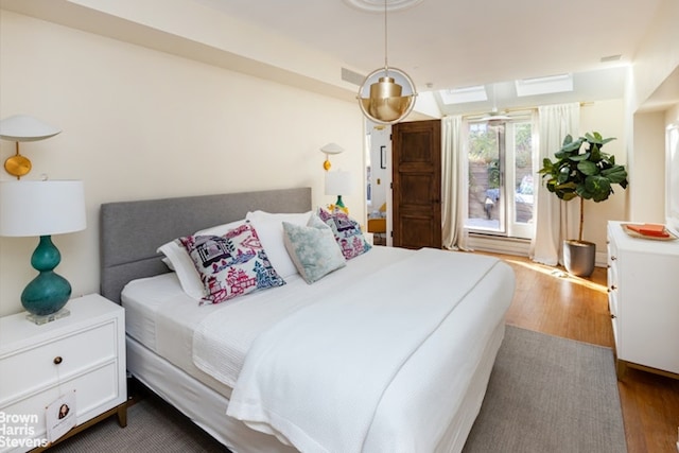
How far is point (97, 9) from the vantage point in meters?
2.06

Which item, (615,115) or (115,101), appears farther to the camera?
(615,115)

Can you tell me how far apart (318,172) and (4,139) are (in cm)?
278

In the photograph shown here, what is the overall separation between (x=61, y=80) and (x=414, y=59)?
119 inches

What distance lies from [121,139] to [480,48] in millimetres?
3169

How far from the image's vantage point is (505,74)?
4.30 metres

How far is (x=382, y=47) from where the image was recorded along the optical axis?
3414mm

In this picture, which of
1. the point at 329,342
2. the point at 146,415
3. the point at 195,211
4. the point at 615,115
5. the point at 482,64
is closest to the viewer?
the point at 329,342

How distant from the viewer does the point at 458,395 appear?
1468 mm

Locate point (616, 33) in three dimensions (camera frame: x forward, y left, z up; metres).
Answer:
(3.10, -2.36, 1.64)

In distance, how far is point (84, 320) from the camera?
6.26 ft

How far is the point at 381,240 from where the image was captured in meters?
7.09

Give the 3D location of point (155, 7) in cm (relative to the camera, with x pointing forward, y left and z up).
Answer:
(233, 118, 140)

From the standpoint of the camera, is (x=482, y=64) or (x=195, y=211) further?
(x=482, y=64)

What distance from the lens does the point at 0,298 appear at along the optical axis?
2.07 meters

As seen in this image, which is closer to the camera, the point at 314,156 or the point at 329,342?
the point at 329,342

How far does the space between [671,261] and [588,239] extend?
11.1 feet

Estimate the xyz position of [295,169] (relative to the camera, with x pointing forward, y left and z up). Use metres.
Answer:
(3.96, 0.48, 0.62)

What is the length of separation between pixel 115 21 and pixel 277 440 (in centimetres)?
250

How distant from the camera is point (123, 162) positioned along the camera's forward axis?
254 cm

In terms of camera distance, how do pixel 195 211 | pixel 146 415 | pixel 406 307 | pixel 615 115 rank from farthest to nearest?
pixel 615 115 → pixel 195 211 → pixel 146 415 → pixel 406 307

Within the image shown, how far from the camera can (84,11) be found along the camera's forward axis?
2066 millimetres

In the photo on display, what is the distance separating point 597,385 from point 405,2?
292 centimetres
